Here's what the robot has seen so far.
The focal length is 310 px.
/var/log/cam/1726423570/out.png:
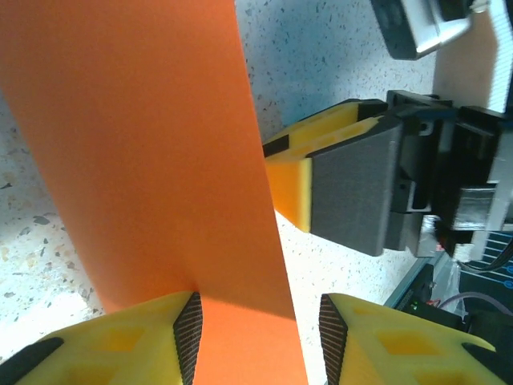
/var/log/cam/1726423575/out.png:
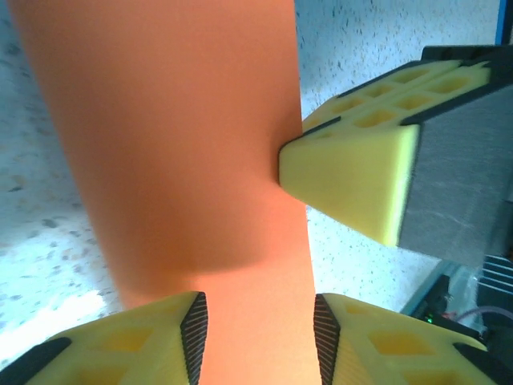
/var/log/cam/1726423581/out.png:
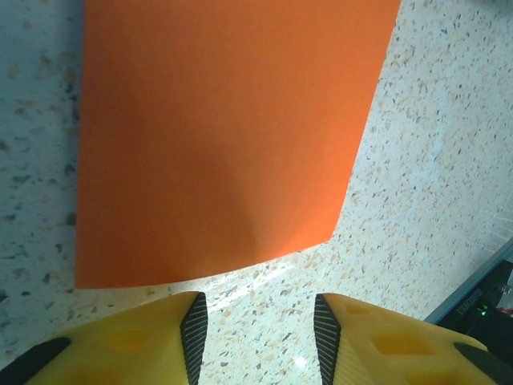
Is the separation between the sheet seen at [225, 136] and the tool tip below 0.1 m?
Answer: Yep.
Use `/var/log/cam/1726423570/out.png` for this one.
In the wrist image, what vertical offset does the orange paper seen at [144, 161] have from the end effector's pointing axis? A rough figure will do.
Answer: You need 0.04 m up.
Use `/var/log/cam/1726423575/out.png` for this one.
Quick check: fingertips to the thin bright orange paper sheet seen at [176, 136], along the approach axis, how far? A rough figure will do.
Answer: About 0.02 m.
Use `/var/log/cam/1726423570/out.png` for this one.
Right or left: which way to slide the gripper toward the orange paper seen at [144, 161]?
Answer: Should be left.
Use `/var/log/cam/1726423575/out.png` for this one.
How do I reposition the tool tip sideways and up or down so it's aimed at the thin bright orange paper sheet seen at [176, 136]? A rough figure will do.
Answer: The move is 0.02 m left and 0.05 m up.
